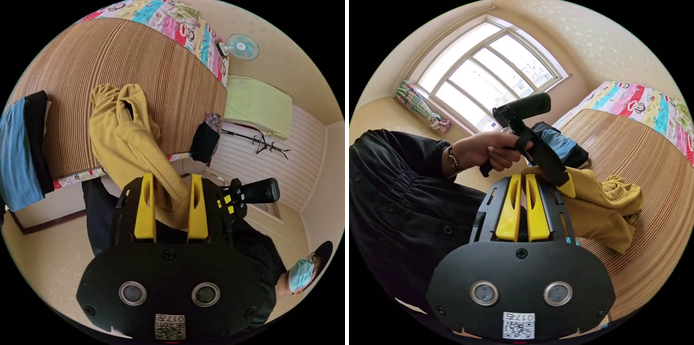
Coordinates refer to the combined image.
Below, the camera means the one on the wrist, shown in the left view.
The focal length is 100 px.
Pixel (94, 171): more than 0.7 metres from the lens or not? nope
closer to camera: pixel (239, 113) or pixel (187, 91)? pixel (187, 91)
dist pixel (250, 108) to pixel (239, 113)? Report lengths in m. Leave out the unit. 0.30
Distance of pixel (94, 171) relative to pixel (252, 163)? Report lengths in m. Leave out the unit. 3.25
